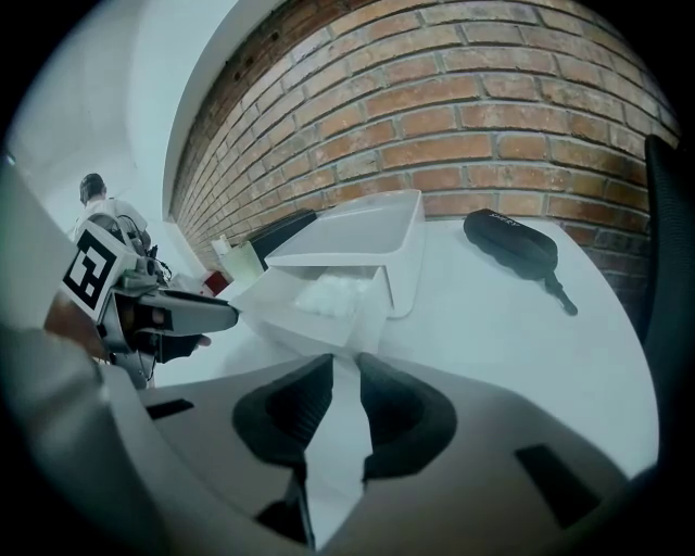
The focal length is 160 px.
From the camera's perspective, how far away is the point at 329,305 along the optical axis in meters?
0.19

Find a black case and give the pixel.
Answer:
(512, 247)

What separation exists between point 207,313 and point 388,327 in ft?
0.60

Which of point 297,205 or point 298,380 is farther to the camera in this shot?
point 297,205

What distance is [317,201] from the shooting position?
1.515ft

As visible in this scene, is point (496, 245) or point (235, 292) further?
point (235, 292)

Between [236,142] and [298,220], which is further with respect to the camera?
[236,142]

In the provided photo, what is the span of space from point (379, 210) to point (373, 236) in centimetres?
9.7

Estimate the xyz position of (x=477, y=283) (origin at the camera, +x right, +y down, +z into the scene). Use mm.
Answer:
(161, 12, 173)

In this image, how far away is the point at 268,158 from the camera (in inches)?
16.86

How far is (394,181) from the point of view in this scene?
33.6cm

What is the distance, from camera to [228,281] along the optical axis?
156.6 cm

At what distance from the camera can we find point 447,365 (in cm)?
11.8

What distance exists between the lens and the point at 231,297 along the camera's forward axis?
351 mm

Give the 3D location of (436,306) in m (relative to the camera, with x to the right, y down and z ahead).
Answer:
(0.099, 0.036, 0.170)

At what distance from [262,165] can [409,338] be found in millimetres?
637

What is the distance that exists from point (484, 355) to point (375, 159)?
39.8 cm

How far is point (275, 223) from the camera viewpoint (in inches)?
16.62
